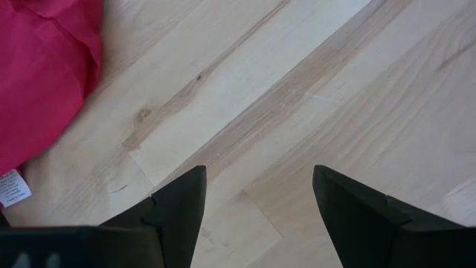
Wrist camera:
Which one are the fingertips closer to: the small white tag at (15,192) or the red cloth at (50,40)? Reply in plain English. The fingertips lie closer to one of the small white tag at (15,192) and the red cloth at (50,40): the red cloth.
